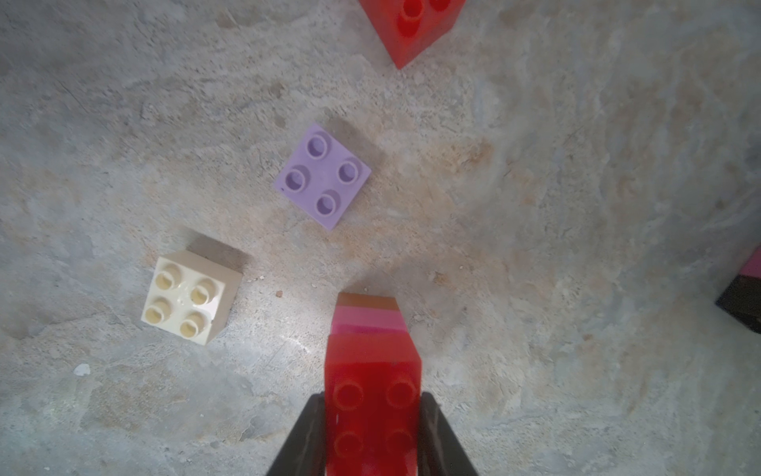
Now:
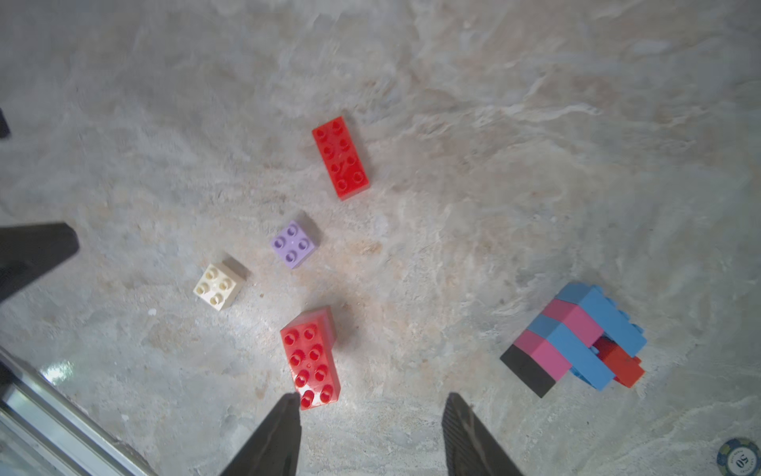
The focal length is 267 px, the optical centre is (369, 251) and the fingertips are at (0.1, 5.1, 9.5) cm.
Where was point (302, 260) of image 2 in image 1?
[348, 206]
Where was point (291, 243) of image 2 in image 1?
[320, 175]
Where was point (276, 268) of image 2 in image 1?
[295, 236]
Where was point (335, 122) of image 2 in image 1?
out of view
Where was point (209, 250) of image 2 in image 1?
[154, 232]
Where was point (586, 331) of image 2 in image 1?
out of view
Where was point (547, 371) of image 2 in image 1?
out of view
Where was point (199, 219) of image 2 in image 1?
[114, 173]
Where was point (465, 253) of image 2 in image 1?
[651, 126]
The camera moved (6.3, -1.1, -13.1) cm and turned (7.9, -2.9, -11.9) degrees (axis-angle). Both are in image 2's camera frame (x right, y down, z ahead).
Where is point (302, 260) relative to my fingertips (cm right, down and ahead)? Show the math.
Same point in image 1: (348, 206)
Lens distortion: small
Corrected for the turn = (348, 206) rotated by (-7.9, 2.9, 11.9) degrees = (367, 241)
Shift in x = 367 - 302 = 65 px
Pixels from centre = 367 - 369 = -2 px
Depth = (focal length * move right - pixels from centre * move ahead) / shift = (267 * 6.3 - (-2) * (-13.1)) / 65 = (1682.1 - 26.2) / 65 = 1655.9 / 65 = 25.5 cm
Right of the camera = (x - centre x) * depth / focal length = (302 - 369) * 25.5 / 267 = -6.4 cm
Down from the camera = (y - centre y) * depth / focal length = (260 - 251) * 25.5 / 267 = 0.9 cm
Offset = (right, down, depth) - fingertips = (-6.4, 0.9, 25.5) - (0.1, 5.1, 9.5) = (-6.5, -4.2, 16.0) cm
Between the fingers? no
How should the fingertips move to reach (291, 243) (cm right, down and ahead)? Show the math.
Same point in image 1: (320, 175)
Lens distortion: small
Corrected for the turn = (320, 175) rotated by (-7.9, 2.9, 11.9) degrees = (347, 207)
Shift in x = 347 - 291 = 56 px
Pixels from centre = 347 - 369 = -22 px
Depth = (focal length * move right - pixels from centre * move ahead) / shift = (267 * 6.3 - (-22) * (-13.1)) / 56 = (1682.1 - 288.2) / 56 = 1393.9 / 56 = 24.9 cm
Right of the camera = (x - centre x) * depth / focal length = (291 - 369) * 24.9 / 267 = -7.3 cm
Down from the camera = (y - centre y) * depth / focal length = (243 - 251) * 24.9 / 267 = -0.7 cm
Offset = (right, down, depth) - fingertips = (-7.3, -0.7, 24.9) - (0.1, 5.1, 9.5) = (-7.4, -5.8, 15.4) cm
Between the fingers? no
